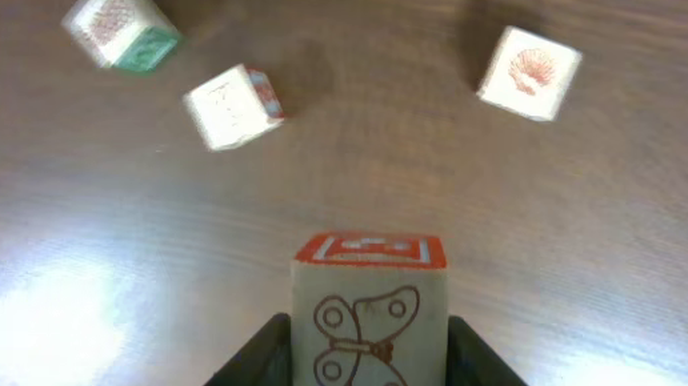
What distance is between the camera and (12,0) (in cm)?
27.5

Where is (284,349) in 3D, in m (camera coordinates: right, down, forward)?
(-0.011, 0.030, 0.086)

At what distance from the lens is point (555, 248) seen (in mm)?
226

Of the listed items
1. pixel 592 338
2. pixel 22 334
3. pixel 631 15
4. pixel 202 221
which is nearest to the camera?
pixel 631 15

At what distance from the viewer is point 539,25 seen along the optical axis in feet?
0.700

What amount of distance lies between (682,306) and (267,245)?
22.7cm

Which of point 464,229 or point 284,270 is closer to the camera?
point 464,229

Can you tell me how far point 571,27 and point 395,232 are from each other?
141mm

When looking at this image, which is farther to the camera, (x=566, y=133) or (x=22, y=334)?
(x=22, y=334)

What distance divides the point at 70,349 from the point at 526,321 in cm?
29.0

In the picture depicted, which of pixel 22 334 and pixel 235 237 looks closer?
pixel 235 237

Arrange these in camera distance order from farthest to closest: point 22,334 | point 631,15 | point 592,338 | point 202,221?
point 22,334 > point 202,221 > point 592,338 > point 631,15

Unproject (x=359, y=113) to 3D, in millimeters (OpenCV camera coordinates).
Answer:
(9, -44, 238)

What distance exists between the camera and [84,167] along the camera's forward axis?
279 mm

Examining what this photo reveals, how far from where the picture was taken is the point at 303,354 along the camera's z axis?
0.277 ft

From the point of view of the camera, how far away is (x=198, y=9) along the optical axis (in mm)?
250

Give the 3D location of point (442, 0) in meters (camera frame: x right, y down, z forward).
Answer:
(0.052, -0.102, 0.222)

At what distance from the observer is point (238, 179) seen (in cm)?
25.8

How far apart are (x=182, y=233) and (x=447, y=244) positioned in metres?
0.159

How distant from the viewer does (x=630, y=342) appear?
22.4cm

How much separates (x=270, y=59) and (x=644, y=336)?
9.96 inches

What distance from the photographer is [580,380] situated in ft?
0.759
